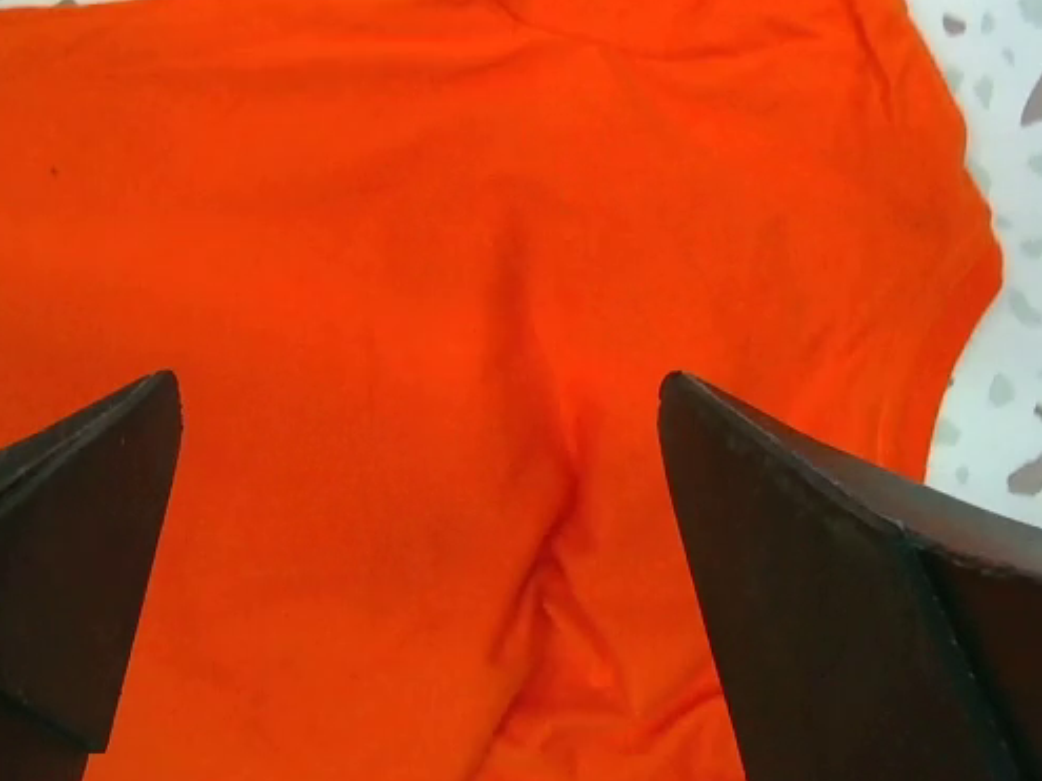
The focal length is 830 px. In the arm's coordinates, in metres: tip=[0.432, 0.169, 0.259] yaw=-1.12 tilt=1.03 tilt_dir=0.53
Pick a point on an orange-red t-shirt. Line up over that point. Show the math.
Orange-red t-shirt: pixel (419, 234)
Where the gripper would land: (497, 410)
Offset right in the image ≈ -0.035 m
Offset up in the image ≈ 0.084 m
Image right, in the arm's axes = (cos(yaw), sin(yaw)) = (cos(-1.12), sin(-1.12)) = (0.436, -0.900)
Image up, in the arm's axes = (-sin(yaw), cos(yaw)) = (0.900, 0.436)
Move = offset right × image right + offset up × image up = -0.035 × (0.436, -0.900) + 0.084 × (0.900, 0.436) = (0.060, 0.068) m
Target = tip + move = (0.432, 0.169) + (0.060, 0.068) = (0.492, 0.237) m
Distance to move = √(0.060² + 0.068²) = 0.091 m
Lined up to begin with (within 0.02 m)? 0.091 ≥ 0.02, so no
